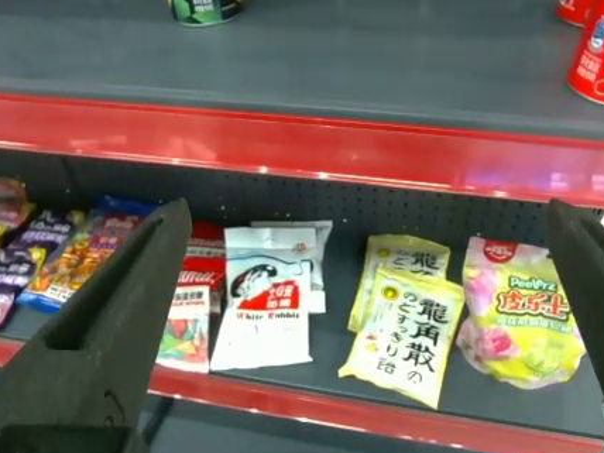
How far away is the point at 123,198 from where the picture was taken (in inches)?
34.68

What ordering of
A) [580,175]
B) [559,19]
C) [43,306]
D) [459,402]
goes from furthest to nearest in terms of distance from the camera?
[43,306]
[459,402]
[559,19]
[580,175]

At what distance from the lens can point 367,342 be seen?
2.049ft

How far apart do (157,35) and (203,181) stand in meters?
0.40

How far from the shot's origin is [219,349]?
65.1 centimetres

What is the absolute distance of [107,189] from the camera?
87.8 cm

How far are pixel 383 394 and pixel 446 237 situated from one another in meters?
0.29

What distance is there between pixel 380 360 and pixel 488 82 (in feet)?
1.33

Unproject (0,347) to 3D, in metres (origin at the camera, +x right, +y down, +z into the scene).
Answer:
(-0.447, 0.182, 0.716)

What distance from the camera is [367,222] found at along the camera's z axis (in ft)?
2.55

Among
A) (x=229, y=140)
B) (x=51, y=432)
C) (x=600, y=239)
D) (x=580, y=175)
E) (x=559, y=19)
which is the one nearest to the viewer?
(x=51, y=432)

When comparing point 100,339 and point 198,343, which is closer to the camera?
point 100,339

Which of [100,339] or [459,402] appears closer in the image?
[100,339]

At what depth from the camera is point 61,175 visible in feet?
2.91

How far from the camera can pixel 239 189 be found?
796mm

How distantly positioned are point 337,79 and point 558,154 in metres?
0.15

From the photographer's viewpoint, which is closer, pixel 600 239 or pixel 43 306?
pixel 600 239

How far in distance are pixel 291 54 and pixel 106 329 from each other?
32.5cm

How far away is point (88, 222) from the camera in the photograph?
830 millimetres

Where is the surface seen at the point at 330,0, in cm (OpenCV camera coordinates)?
(3.0, -22.7, 46.6)

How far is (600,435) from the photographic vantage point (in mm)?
544

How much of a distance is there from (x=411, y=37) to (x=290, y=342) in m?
0.42

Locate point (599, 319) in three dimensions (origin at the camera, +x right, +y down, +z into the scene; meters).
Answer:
(0.063, 0.020, 0.095)
